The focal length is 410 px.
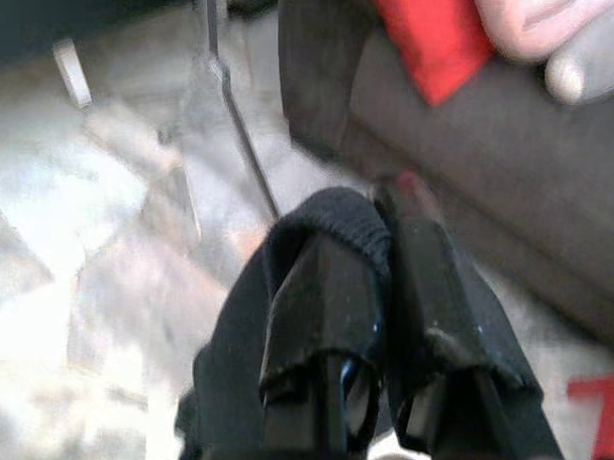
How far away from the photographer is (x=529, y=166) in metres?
0.607

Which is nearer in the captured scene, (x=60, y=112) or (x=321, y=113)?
(x=321, y=113)

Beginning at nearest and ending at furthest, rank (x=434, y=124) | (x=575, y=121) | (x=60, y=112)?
(x=575, y=121), (x=434, y=124), (x=60, y=112)

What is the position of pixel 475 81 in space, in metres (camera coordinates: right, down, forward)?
(0.256, -0.227, 0.612)

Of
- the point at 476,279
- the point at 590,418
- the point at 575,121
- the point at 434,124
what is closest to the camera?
the point at 476,279

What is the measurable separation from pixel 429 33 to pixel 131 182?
0.703 metres

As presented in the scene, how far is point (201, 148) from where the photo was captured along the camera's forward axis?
1018 mm

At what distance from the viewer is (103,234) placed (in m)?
0.854

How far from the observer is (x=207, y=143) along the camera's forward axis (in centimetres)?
103.0

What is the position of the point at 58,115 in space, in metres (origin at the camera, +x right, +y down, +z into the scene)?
(-0.627, -0.289, 1.026)

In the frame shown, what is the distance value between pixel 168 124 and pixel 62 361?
612 millimetres

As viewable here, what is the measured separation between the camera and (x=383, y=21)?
0.639 metres

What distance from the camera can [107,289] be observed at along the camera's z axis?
788 mm

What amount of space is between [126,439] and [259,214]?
19.50 inches

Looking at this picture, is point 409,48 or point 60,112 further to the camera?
point 60,112

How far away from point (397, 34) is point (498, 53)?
0.496 ft

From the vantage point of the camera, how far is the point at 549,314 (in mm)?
884

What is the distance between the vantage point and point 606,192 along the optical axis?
22.08 inches

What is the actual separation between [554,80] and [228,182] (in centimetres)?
67.7

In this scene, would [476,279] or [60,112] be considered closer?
[476,279]

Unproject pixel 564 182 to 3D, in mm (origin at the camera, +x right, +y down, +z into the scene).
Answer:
(376, -70, 587)

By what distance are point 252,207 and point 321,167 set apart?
0.699 ft

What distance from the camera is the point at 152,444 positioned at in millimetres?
652
